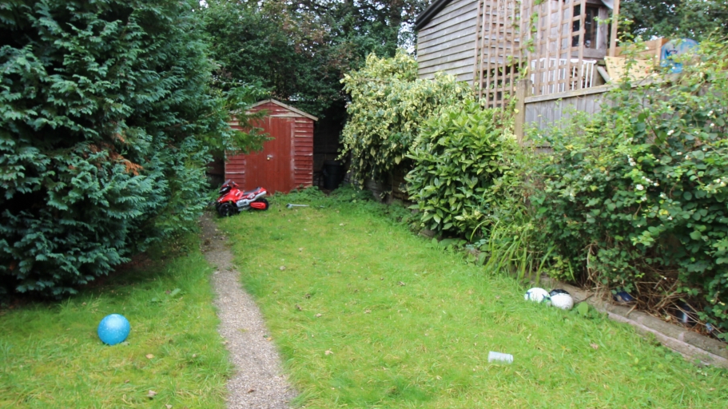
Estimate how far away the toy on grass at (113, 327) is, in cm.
392.8
